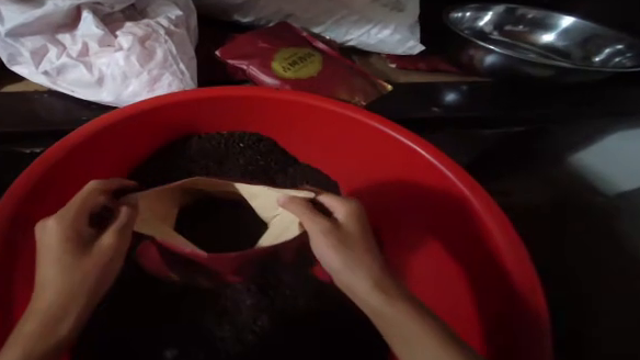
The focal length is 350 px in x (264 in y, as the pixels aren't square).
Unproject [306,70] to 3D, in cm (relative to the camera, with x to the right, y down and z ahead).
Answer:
(-2.1, -28.8, 67.5)

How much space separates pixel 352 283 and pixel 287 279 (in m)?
0.309

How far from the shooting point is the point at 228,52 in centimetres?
64.9

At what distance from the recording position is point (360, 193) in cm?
75.9

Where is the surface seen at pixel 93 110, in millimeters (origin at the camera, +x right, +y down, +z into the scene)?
(-455, -176, 600)

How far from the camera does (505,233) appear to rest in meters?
0.545

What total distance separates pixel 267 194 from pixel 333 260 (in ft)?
0.320

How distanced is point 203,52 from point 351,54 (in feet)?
1.307

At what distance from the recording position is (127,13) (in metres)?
0.587

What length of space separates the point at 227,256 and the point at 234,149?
39.3 centimetres

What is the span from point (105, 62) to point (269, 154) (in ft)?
1.268

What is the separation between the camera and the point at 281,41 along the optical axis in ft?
2.218

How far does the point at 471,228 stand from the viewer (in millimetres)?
580

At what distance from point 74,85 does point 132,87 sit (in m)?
0.132

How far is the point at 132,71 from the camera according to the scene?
525 mm

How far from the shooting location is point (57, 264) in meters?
0.239

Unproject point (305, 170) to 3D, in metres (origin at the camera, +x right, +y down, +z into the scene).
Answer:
(-0.031, -0.027, 0.728)

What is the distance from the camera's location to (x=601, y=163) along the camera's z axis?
139.7 cm
